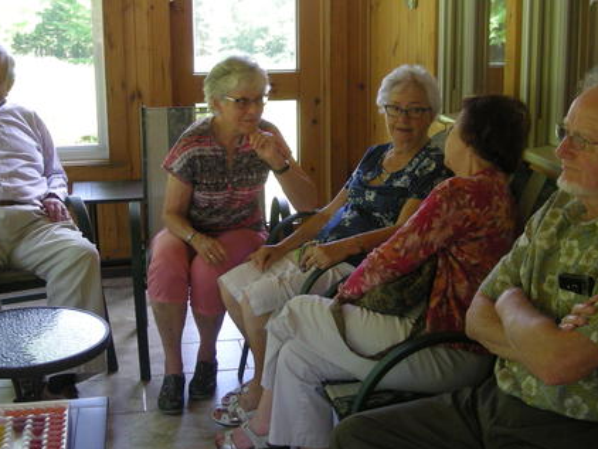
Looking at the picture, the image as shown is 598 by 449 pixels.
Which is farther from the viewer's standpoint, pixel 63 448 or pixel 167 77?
pixel 167 77

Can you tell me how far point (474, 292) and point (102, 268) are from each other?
2283 mm

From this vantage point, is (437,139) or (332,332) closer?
(332,332)

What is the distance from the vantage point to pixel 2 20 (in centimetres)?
482

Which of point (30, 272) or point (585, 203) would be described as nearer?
point (585, 203)

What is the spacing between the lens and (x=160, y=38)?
482 centimetres

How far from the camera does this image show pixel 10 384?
3.71m

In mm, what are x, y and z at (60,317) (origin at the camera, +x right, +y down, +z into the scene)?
(-700, 273, 2885)

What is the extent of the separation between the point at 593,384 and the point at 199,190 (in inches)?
76.1

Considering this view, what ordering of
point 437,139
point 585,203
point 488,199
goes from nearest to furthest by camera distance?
point 585,203, point 488,199, point 437,139

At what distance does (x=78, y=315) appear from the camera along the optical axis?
291 centimetres

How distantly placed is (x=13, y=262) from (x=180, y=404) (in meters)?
0.85

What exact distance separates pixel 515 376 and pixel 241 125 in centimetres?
168

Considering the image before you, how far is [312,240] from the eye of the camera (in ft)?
11.0

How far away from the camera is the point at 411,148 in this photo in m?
3.06

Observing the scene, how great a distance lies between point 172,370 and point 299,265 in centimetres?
66

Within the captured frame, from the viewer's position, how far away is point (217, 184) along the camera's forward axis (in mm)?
3491

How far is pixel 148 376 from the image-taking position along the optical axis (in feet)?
12.1

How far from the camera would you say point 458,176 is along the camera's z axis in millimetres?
2559

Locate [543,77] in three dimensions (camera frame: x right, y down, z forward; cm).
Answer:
(79, -48, 309)

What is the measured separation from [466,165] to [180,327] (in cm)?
140

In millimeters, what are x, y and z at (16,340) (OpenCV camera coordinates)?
(-773, 317, 2699)

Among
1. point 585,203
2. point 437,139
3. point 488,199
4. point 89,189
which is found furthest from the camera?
point 89,189
